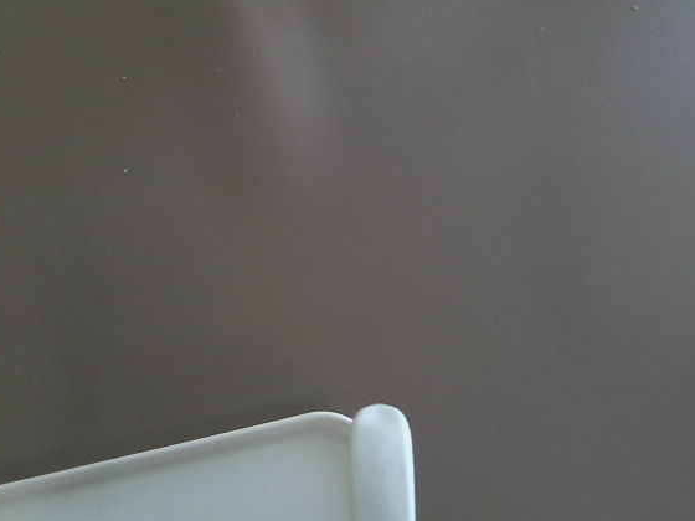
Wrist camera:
Q1. Depth estimate for the spot at pixel x=596, y=432, please. No need to be exact. Use a full sentence.
A1. The camera sees the spot at pixel x=596, y=432 at a depth of 34 cm.

Q2. I'd like the distance from the camera to the spot at pixel x=284, y=217. No need to be exact. Use a full sentence.
A2. From the viewpoint of this photo, the spot at pixel x=284, y=217 is 34 cm away.

Q3. Find the distance between the spot at pixel x=335, y=271 and the spot at pixel x=596, y=432. No need to be exact. Use a full sentence.
A3. The straight-line distance between the spot at pixel x=335, y=271 and the spot at pixel x=596, y=432 is 18 cm.

Q4. Depth reading at the spot at pixel x=150, y=42? No need to be exact. Use a full sentence.
A4. The estimated depth of the spot at pixel x=150, y=42 from the camera is 35 cm.

